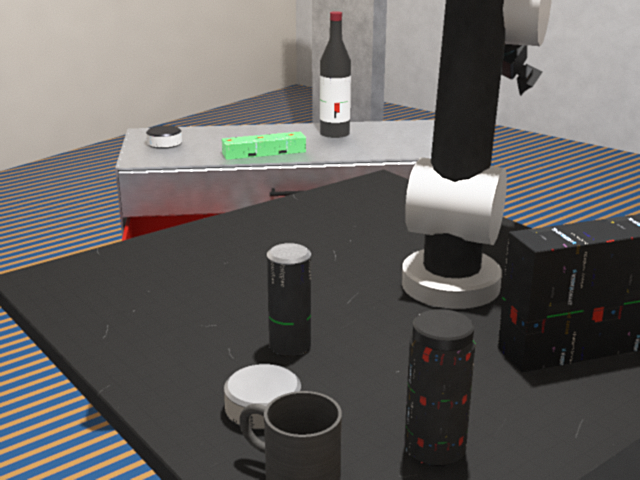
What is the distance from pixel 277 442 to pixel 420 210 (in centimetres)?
45.0

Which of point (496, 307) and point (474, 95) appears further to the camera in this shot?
point (496, 307)

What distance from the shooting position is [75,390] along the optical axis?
218.6 cm

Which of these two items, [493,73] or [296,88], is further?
[296,88]

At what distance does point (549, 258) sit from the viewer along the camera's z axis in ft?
3.261

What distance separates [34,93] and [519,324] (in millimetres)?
3118

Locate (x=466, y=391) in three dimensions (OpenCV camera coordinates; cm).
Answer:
(14.4, 14.9, 85.9)

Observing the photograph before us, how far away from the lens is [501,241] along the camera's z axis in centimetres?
140.2

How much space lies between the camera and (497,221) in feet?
3.911

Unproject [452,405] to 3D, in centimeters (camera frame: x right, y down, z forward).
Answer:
(13.0, 16.2, 85.5)

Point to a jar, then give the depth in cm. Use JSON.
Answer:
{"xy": [439, 386], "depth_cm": 84.5}

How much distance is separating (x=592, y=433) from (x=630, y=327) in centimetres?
19.1

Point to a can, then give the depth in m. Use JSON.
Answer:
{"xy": [257, 390], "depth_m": 0.953}

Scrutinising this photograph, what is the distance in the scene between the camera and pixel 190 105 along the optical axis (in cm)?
443.3

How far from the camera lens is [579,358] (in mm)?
1070

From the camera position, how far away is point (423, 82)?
14.762ft

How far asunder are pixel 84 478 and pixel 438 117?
3.924 feet

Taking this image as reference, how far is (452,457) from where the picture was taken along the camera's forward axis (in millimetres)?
883

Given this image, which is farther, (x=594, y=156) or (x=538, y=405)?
(x=594, y=156)
